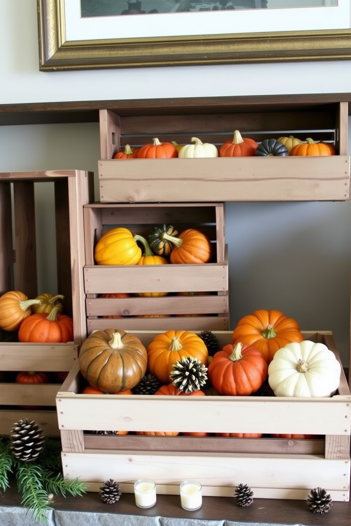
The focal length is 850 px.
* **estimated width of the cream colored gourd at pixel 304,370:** 0.5 ft
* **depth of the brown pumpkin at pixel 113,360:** 6.2 ft
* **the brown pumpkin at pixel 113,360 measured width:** 0.5 ft
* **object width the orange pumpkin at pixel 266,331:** 0.5 ft
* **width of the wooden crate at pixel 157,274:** 1.2 ft
